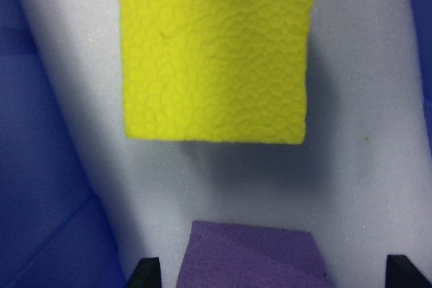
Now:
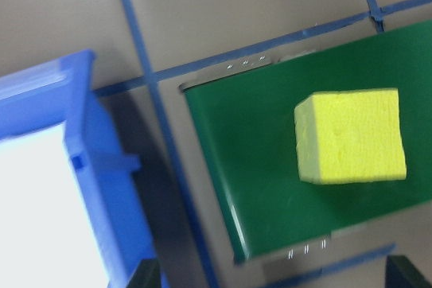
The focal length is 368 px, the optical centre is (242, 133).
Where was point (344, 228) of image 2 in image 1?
out of view
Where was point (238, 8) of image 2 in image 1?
out of view
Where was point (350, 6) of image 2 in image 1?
out of view
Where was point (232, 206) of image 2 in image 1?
out of view
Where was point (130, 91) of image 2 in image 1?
out of view
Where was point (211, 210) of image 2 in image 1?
out of view
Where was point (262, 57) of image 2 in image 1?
out of view
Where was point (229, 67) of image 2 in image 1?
out of view
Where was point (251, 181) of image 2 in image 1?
out of view
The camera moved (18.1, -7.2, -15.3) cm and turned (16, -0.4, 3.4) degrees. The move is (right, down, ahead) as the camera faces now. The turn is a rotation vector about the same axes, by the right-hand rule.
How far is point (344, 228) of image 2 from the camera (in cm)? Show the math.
Match in image 1: out of view, so can't triangulate
Estimated depth ≈ 29.2 cm
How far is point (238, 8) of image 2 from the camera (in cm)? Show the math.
Match in image 1: out of view, so can't triangulate
Estimated depth ≈ 36.3 cm
